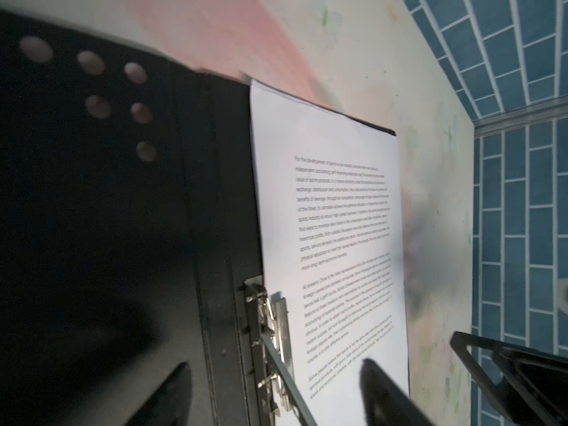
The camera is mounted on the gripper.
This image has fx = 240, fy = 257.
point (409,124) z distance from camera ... 339 millimeters
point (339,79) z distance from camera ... 223 millimeters
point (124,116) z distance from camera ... 100 millimeters
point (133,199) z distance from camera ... 100 millimeters
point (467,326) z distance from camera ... 561 millimeters
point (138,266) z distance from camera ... 99 millimeters
